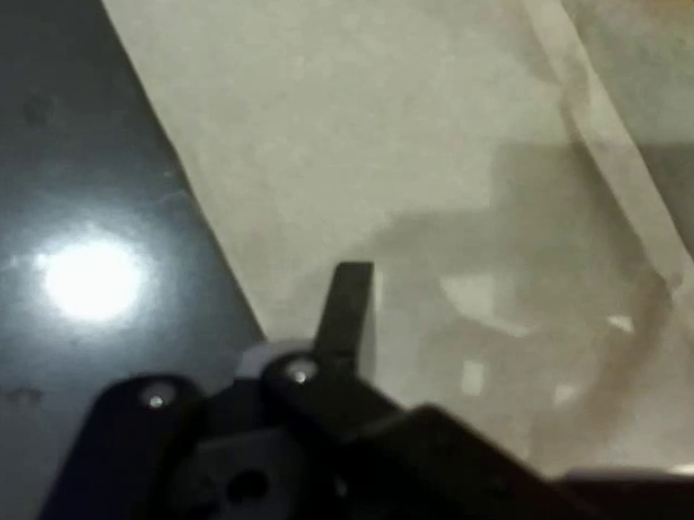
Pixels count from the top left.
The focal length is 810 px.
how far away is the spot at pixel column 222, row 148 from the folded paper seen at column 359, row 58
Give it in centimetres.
3.9 centimetres
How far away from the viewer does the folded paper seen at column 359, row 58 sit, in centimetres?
18.9 centimetres
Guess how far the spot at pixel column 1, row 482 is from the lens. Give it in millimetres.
204 millimetres
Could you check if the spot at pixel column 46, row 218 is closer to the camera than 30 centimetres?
Yes
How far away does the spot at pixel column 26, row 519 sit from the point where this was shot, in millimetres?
204 millimetres
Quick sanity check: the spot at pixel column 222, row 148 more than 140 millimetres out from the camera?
Yes
